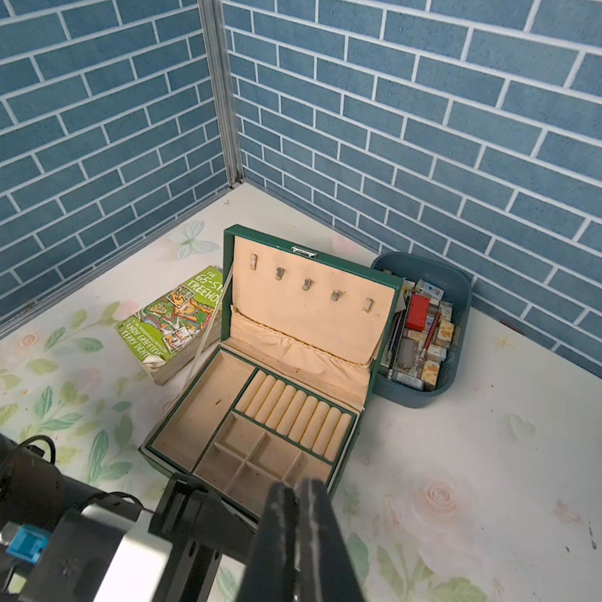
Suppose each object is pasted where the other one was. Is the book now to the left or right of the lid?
right
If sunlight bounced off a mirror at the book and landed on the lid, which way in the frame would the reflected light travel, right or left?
right
